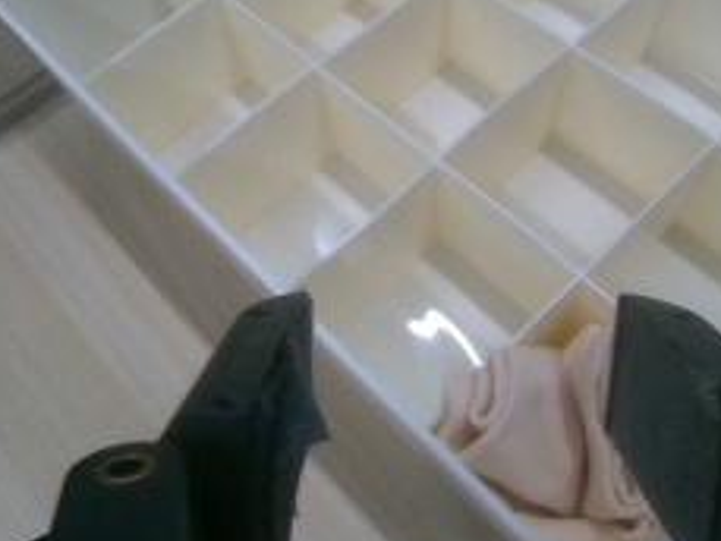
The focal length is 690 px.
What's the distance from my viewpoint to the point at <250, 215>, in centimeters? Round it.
27
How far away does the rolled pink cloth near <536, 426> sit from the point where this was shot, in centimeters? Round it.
17
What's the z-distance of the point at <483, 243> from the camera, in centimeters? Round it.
23
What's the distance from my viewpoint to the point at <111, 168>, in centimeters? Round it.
29
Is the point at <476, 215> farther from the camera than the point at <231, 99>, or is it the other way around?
point at <231, 99>
